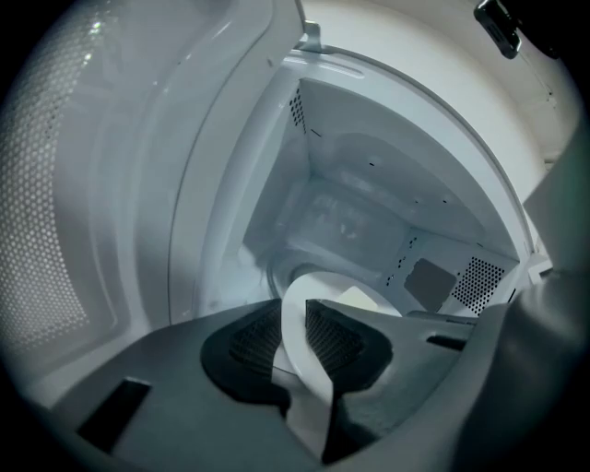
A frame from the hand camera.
Estimate depth: pixel [253, 194]. -> 3.5 inches
Compute the depth of pixel [275, 253] in camera coordinates. -> 9.6 inches
I want to know how far pixel [180, 267] is from the camera. -> 2.5 inches
Who is nearer to the camera, pixel [248, 278] or pixel [293, 269]? -> pixel [248, 278]
how far is pixel [224, 213] from pixel [293, 269] in real life -> 6.9 inches
